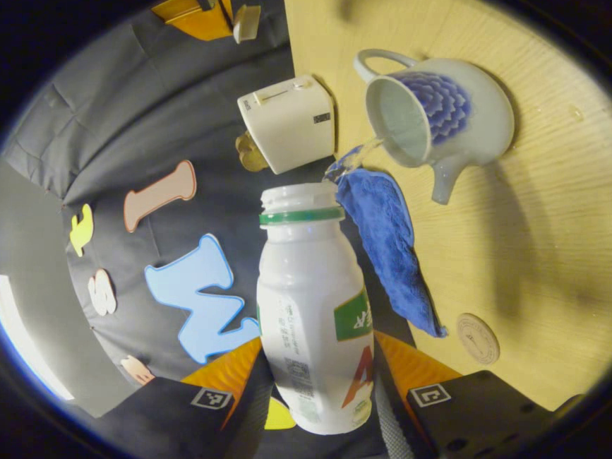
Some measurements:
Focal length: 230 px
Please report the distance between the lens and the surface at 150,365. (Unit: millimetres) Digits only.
535
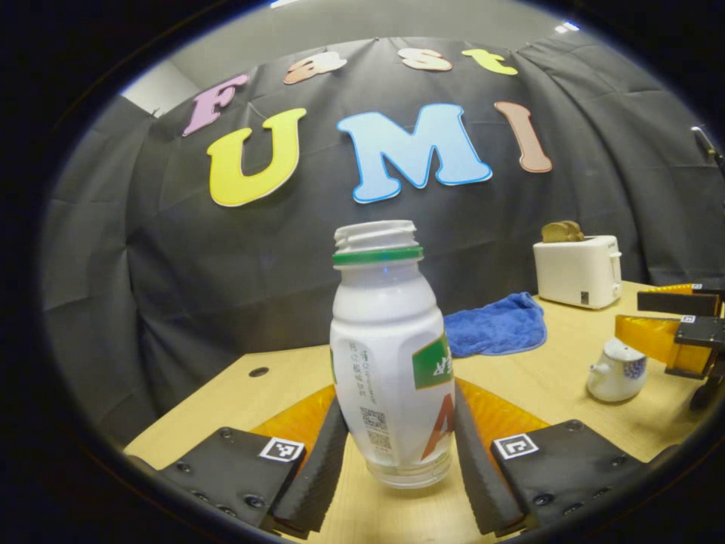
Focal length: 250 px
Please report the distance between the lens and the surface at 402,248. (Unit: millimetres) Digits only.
87
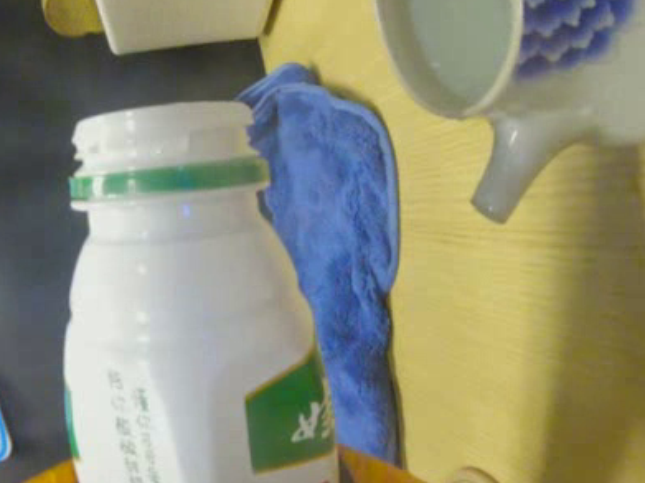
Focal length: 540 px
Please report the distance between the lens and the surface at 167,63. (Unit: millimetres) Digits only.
524
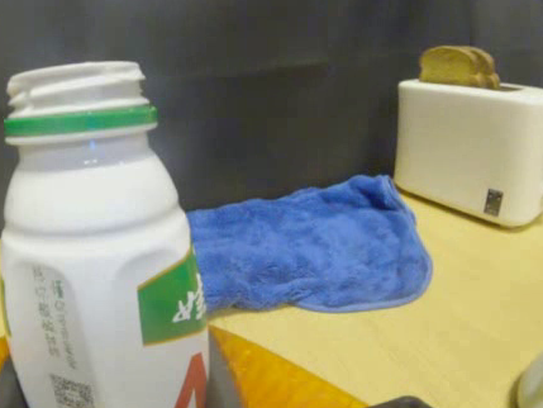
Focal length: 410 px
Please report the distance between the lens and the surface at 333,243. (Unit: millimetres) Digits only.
398
